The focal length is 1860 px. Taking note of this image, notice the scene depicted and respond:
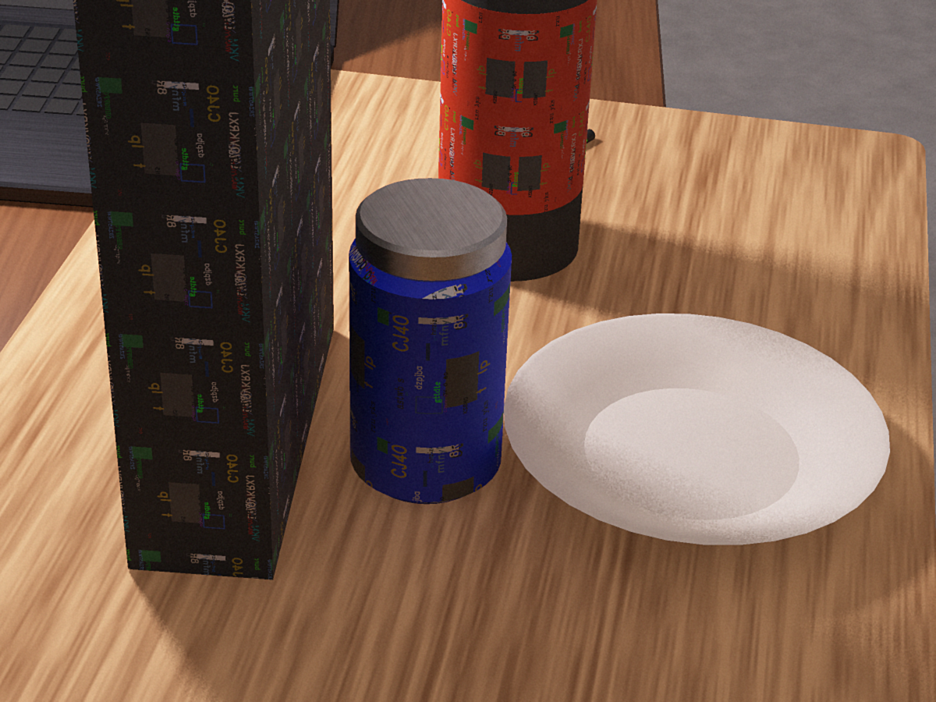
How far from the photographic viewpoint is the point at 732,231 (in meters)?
1.015

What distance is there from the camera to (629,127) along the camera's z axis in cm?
111.1

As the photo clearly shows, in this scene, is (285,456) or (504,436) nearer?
(285,456)

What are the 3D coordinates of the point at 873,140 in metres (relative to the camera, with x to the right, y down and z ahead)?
(0.241, -0.126, 1.108)

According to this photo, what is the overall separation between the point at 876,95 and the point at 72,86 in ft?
7.693

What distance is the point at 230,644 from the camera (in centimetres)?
73.9

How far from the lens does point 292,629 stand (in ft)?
2.450

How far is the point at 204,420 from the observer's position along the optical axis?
2.379 ft

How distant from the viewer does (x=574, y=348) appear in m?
0.884

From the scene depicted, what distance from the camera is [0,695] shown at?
0.712 m

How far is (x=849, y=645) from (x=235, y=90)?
0.331 meters

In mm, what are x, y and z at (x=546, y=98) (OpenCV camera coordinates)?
(38, -123, 909)

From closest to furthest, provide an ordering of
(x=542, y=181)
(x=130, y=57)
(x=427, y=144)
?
(x=130, y=57), (x=542, y=181), (x=427, y=144)

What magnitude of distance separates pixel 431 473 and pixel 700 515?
4.67 inches

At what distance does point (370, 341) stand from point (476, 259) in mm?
59

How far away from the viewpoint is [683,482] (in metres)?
0.826

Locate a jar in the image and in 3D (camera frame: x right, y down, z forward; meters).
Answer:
(428,338), at (-0.016, -0.005, 0.757)
